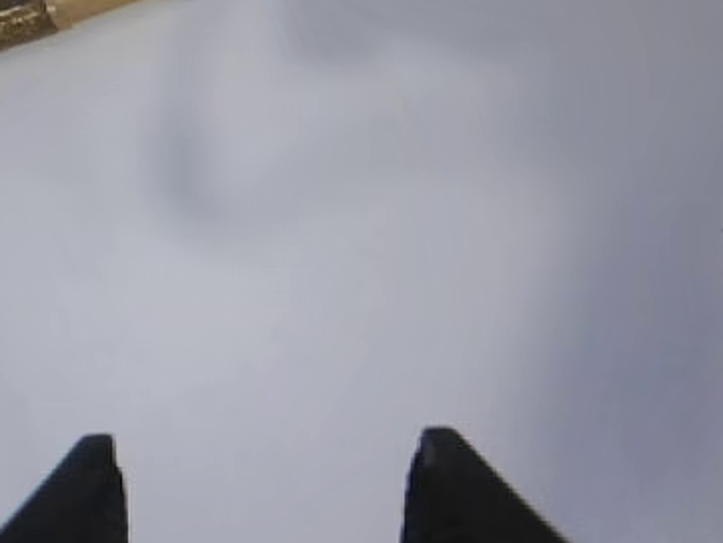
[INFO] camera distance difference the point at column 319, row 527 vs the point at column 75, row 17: 0.05 meters
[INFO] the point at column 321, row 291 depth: 0.27 meters
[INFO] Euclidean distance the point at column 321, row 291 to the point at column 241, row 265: 0.02 meters
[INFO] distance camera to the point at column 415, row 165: 0.26 meters
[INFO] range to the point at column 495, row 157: 0.26 meters
